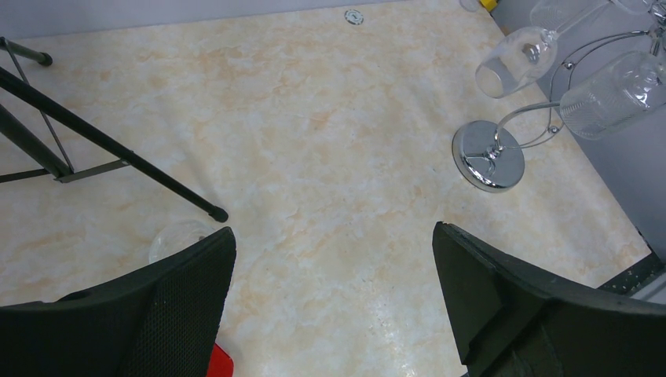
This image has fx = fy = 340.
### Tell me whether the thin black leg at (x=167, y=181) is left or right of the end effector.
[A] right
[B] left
[B] left

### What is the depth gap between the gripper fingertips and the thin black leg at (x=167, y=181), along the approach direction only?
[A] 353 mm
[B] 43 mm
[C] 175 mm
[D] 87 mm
[C] 175 mm

